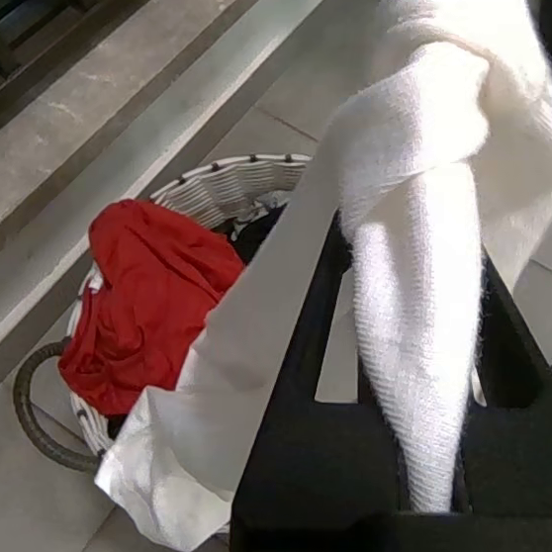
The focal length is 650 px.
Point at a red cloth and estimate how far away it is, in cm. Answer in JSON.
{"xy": [146, 301], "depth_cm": 60.1}
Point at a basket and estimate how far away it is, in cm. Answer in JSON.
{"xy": [221, 182], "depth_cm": 72.5}
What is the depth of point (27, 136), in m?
0.77
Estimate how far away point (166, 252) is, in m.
0.61
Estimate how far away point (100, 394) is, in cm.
60.4
